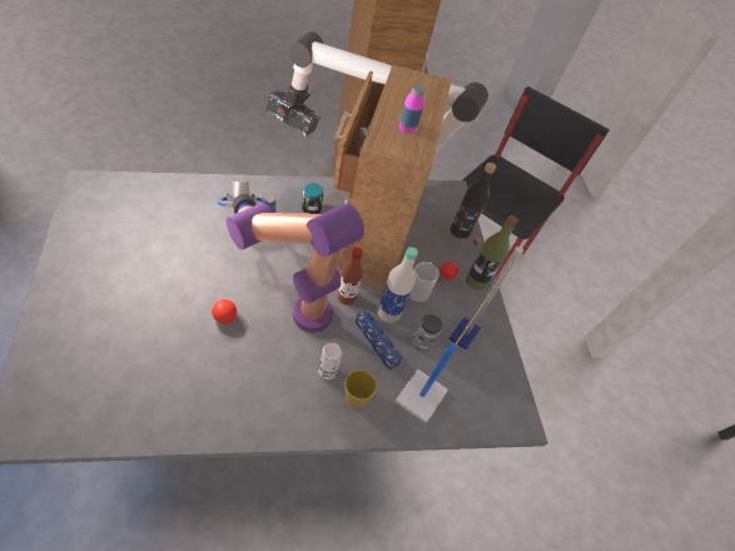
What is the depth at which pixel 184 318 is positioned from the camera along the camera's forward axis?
1446 mm

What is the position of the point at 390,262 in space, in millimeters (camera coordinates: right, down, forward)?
(66, -39, 1526)

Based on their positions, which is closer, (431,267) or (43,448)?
(43,448)

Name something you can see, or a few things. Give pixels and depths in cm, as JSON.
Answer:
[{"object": "mug", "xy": [421, 286], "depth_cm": 156.3}, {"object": "box", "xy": [378, 339], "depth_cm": 146.1}, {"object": "bottle", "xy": [412, 109], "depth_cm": 125.0}]

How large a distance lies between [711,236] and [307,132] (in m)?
1.55

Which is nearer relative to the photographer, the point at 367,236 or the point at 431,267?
the point at 367,236

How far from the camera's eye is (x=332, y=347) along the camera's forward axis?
1.32 metres

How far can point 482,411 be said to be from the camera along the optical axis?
143.2cm

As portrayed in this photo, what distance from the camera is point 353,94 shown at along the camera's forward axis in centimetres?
255.1

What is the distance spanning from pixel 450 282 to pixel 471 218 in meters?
0.23

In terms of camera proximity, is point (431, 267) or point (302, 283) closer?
point (302, 283)

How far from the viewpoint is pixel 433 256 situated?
5.769 ft

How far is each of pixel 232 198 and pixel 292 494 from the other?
1.21m

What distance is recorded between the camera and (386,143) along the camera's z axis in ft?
4.16

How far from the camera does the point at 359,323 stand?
4.961 feet

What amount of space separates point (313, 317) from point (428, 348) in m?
0.36

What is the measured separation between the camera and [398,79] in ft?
4.74

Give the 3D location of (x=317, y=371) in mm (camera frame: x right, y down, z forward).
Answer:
(-146, 277, 1418)
